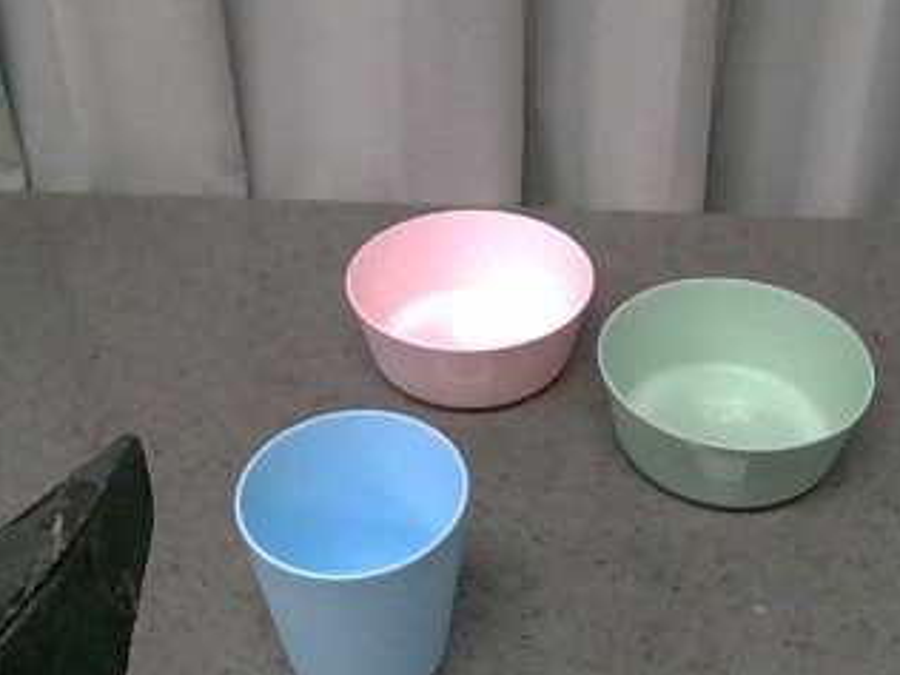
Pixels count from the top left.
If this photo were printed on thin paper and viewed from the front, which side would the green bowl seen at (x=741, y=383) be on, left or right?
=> right
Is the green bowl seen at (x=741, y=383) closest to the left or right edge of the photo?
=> right
